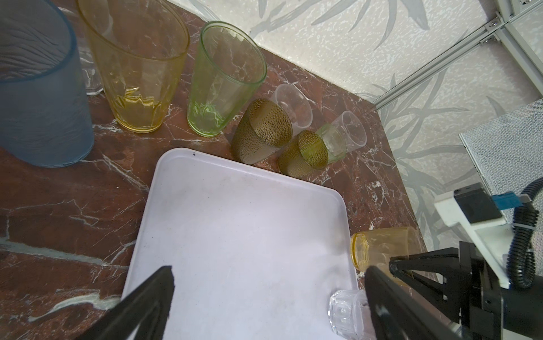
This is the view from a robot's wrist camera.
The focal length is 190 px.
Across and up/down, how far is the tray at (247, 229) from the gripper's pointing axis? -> left 35 mm, down 129 mm
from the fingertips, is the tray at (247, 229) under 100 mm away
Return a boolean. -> false
